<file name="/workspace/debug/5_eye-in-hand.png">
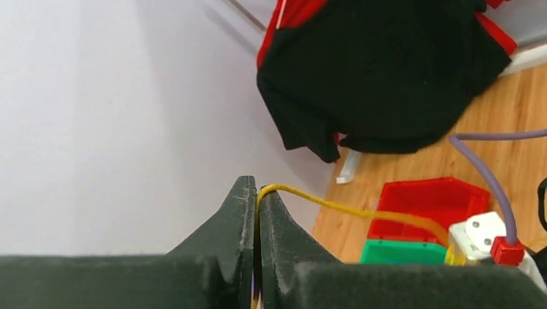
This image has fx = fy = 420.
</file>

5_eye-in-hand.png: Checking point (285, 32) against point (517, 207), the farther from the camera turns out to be point (285, 32).
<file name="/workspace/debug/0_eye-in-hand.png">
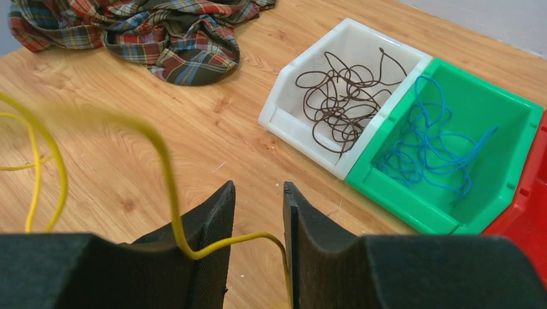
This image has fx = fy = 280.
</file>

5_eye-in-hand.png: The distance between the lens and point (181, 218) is 83.1 centimeters.
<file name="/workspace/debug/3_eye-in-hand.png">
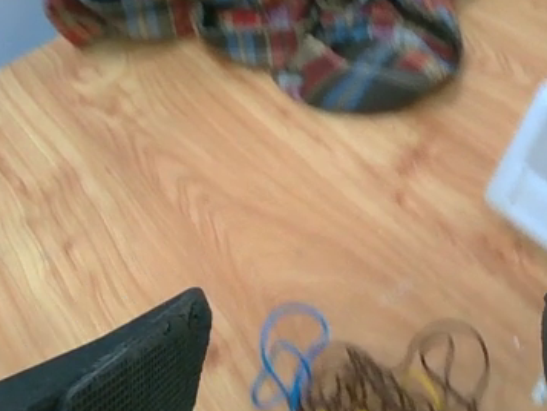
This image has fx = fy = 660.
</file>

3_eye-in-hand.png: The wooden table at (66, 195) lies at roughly 47.0 centimeters from the camera.
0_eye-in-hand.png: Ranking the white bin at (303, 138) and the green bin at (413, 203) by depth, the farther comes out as the white bin.
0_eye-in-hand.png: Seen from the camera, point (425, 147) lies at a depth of 34.4 centimeters.
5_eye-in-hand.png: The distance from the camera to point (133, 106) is 79.8 centimeters.
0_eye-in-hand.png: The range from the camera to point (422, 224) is 26.0 centimeters.
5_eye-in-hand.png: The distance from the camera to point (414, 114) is 85.6 centimeters.
